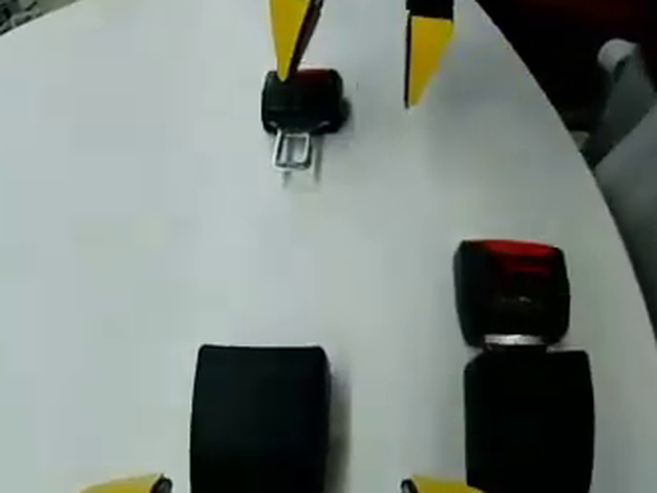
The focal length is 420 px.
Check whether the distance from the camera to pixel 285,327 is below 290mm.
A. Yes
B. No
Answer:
A
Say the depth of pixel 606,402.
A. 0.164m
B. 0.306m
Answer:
A
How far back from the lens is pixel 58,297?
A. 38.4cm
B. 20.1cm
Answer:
B
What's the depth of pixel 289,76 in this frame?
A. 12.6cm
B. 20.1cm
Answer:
B
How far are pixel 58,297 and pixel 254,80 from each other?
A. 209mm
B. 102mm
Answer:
A
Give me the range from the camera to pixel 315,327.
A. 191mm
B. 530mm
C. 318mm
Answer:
A
